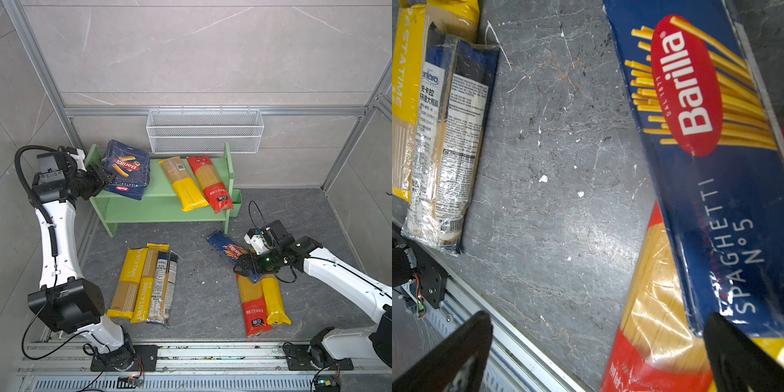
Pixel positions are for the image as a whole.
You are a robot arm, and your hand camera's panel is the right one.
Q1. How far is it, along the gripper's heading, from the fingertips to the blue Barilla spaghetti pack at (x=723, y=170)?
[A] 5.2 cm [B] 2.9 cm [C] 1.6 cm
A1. [A] 5.2 cm

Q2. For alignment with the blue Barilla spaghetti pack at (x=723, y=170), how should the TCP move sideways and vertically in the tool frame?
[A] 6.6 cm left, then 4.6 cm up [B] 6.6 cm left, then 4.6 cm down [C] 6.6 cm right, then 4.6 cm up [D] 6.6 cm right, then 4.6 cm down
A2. [C] 6.6 cm right, then 4.6 cm up

